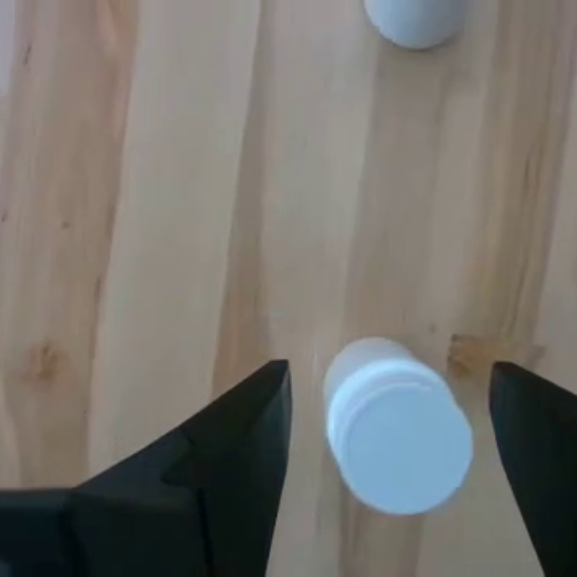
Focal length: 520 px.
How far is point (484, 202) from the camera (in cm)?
20.5
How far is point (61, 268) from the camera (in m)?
0.196
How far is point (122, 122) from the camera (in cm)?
19.4
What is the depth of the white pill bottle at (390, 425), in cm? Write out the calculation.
True size ≈ 3.5 cm
Endpoints: (334, 454), (450, 396)
Size in pixels = √((450 − 334)² + (454 − 396)²) = 130 px
Depth = focal length × true size ÷ size in pixels = 520 × 3.5 ÷ 130 = 14.0 cm
